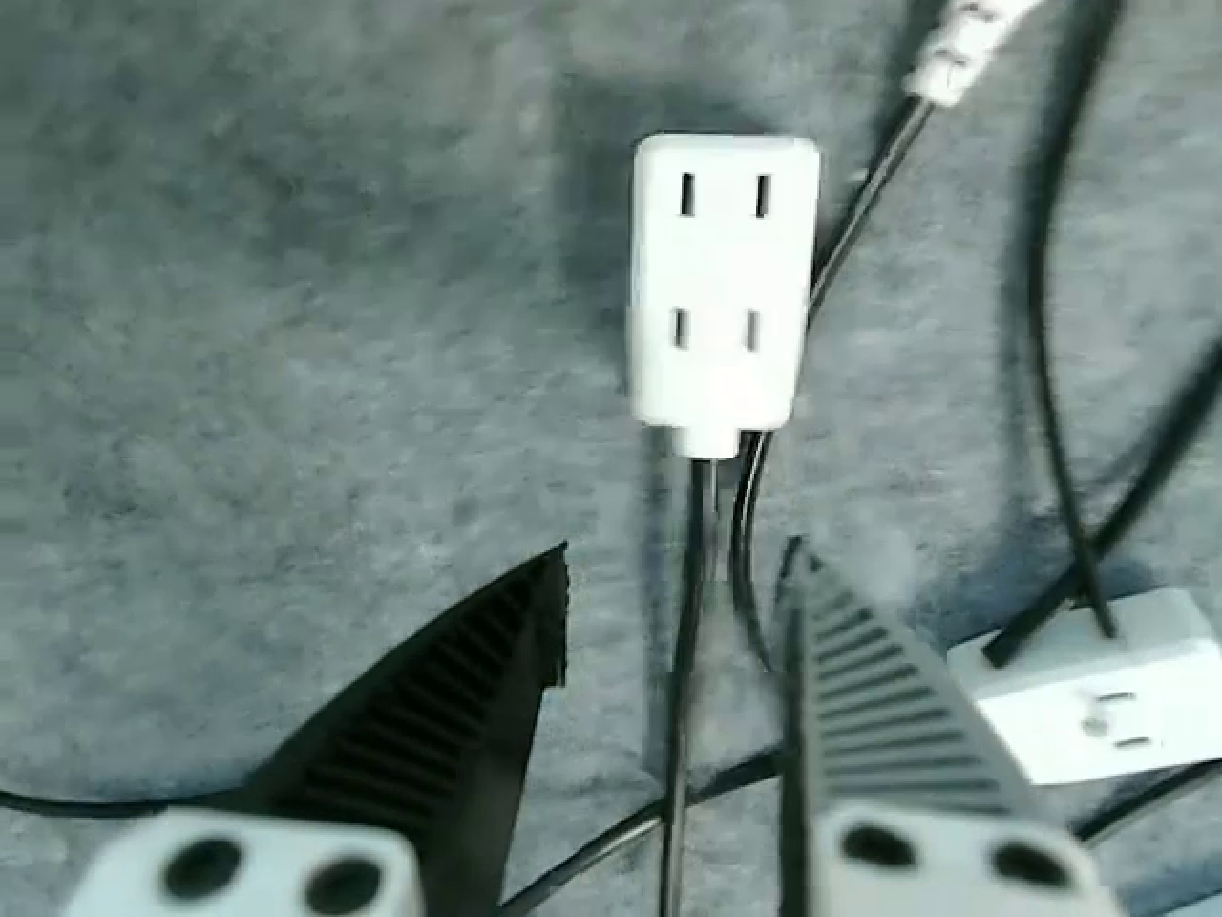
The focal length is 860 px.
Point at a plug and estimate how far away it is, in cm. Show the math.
Location: (722, 201)
Endpoints: (716, 459), (728, 137)
Apparent size = sqrt((728 - 716)^2 + (459 - 137)^2) = 322 px
Actual size ≈ 5.5 cm
Distance = focal length * actual size / apparent size = 860 * 5.5 / 322 = 14.7 cm
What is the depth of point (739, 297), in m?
0.147
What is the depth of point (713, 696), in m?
0.204
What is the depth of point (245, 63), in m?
0.164
